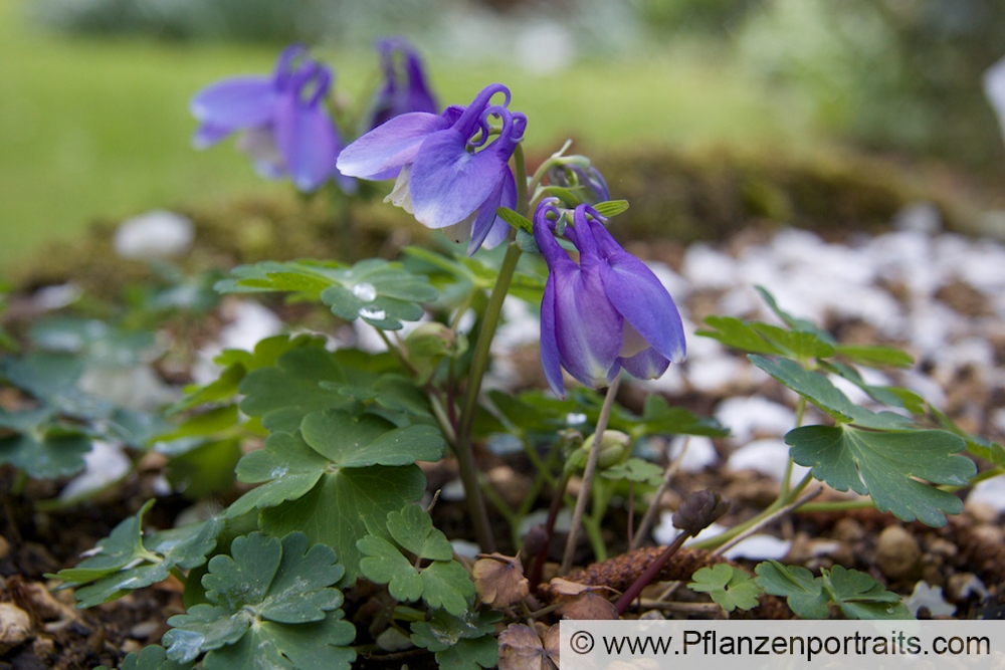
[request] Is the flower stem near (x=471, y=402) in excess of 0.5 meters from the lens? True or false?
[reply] False
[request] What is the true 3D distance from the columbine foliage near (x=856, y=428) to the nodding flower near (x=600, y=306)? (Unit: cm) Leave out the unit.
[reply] 7.6
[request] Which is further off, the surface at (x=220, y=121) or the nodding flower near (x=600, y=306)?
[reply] surface at (x=220, y=121)
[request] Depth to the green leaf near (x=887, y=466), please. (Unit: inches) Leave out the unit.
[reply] 10.8
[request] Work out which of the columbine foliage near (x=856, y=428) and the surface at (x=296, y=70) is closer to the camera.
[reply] columbine foliage near (x=856, y=428)
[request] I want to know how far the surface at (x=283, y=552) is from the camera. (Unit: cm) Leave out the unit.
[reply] 27.2
